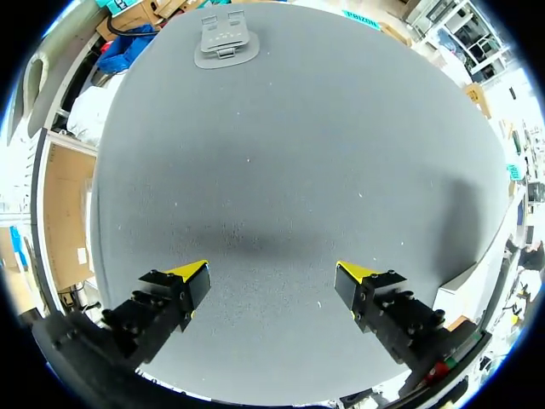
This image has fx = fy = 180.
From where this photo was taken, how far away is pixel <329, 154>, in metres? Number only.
0.160
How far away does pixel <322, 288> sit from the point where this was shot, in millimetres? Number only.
155
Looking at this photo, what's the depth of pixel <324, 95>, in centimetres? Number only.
16.3
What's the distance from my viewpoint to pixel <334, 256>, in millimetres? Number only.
157
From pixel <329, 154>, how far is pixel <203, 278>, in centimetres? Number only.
14.5
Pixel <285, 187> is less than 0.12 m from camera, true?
No
